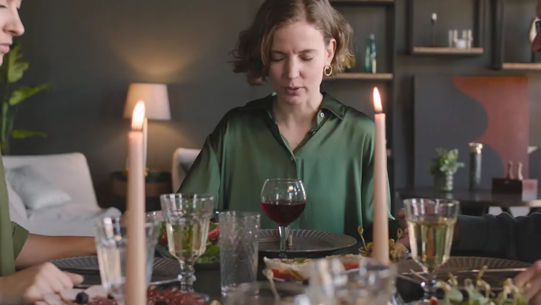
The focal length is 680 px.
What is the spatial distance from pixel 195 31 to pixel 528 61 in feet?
9.71

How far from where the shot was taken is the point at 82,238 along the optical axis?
63.7 inches

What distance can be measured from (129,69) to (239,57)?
386cm

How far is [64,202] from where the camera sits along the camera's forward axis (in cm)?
498

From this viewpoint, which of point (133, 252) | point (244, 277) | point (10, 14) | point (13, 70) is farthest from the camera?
point (13, 70)

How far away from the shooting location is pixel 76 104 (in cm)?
611

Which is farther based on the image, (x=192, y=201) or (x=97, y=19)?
(x=97, y=19)

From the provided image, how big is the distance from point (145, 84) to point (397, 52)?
7.27 feet

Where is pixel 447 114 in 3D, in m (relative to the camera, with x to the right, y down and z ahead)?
(1.56, -0.34, 6.04)

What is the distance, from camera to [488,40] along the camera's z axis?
606 cm

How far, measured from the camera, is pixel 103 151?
20.2 feet

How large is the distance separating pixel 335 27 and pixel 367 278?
1.65 metres

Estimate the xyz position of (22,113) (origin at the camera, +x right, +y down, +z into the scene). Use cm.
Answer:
(-220, -35, 609)

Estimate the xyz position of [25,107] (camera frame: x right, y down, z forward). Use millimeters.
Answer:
(-2175, -399, 6091)

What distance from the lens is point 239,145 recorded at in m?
2.28

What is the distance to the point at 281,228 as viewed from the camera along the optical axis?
153 cm

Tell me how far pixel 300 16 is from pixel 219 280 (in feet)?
3.62

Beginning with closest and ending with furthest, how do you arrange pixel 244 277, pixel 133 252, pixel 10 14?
pixel 133 252
pixel 244 277
pixel 10 14

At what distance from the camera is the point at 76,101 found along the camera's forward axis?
6110 mm

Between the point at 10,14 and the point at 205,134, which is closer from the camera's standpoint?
the point at 10,14

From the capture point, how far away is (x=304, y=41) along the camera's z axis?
2123 millimetres

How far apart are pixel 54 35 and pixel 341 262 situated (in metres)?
5.74

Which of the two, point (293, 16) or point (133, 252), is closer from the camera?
point (133, 252)
